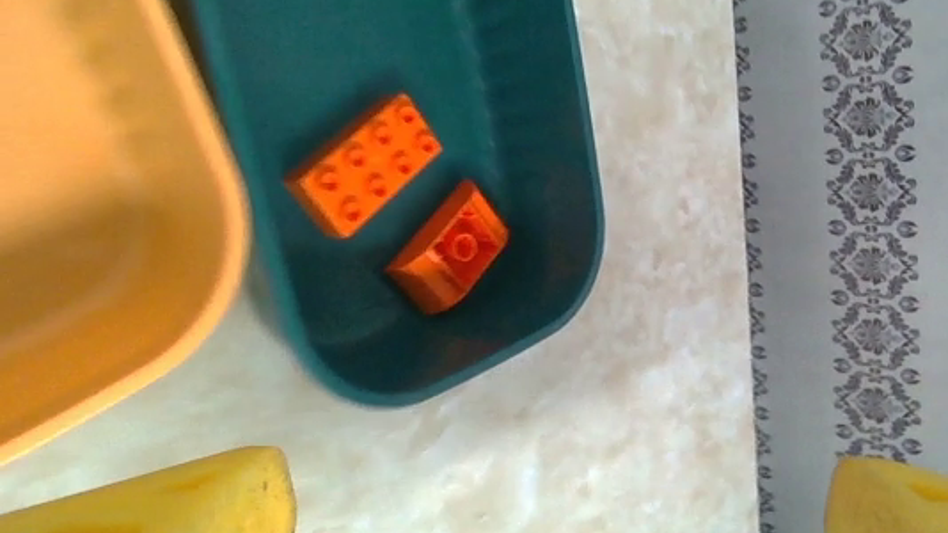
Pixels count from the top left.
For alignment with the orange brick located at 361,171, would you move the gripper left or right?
Left.
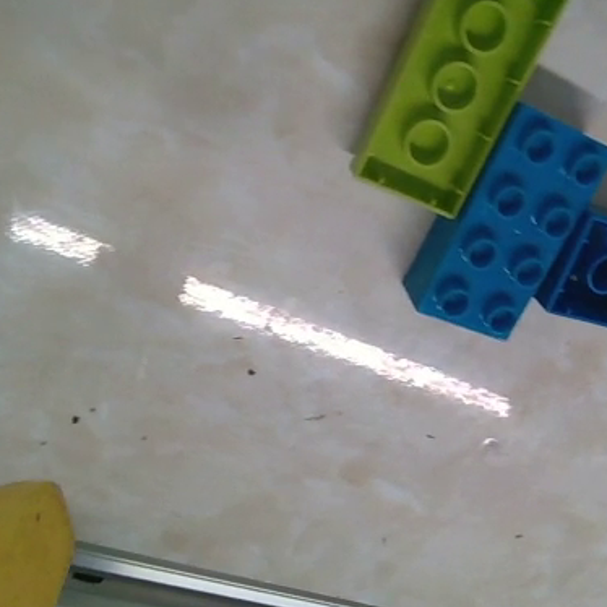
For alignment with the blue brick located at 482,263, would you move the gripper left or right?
Right.
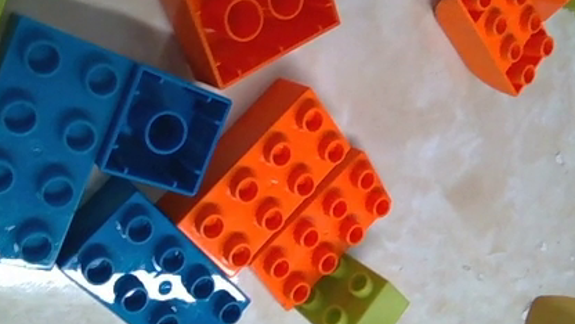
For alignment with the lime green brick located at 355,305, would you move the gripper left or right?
Right.
